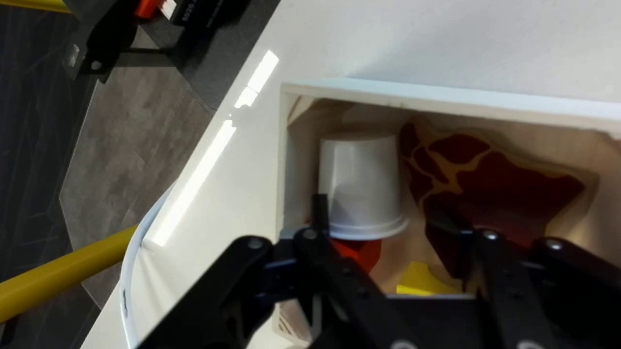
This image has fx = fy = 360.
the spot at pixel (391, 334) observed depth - 3 in
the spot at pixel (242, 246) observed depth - 5 in
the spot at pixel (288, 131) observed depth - 6 in
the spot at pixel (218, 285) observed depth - 4 in
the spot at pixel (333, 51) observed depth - 8 in
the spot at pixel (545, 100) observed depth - 6 in
